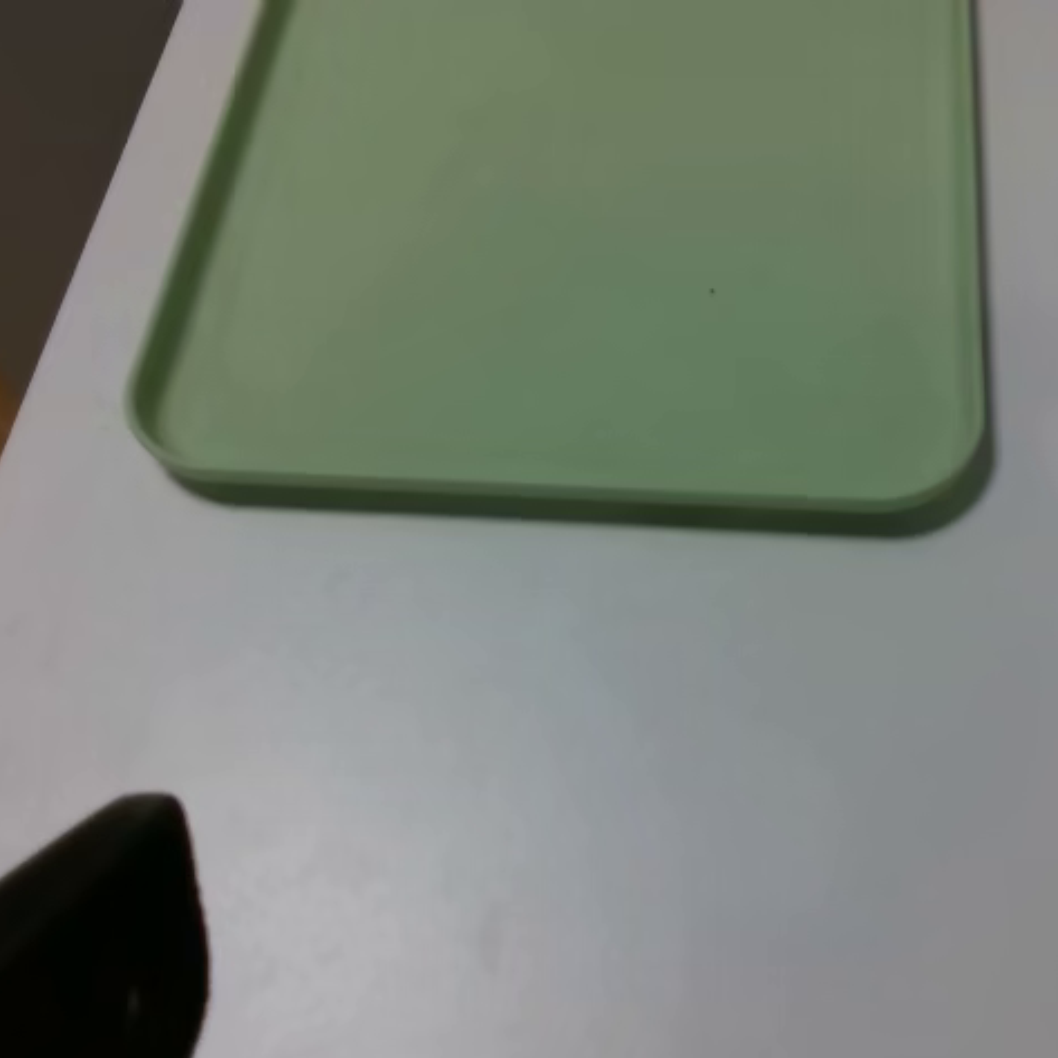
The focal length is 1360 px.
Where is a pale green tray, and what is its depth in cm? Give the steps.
Pixel: (522, 256)
Edges: (177, 260), (978, 260)
Apparent size = 978 − 177 = 801 px
Real size ≈ 25.6 cm
Distance from the camera = focal length × real size ÷ apparent size = 1360 × 25.6 ÷ 801 = 43.5 cm
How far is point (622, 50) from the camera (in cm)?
49.4
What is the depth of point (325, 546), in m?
0.385
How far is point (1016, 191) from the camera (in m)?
0.450
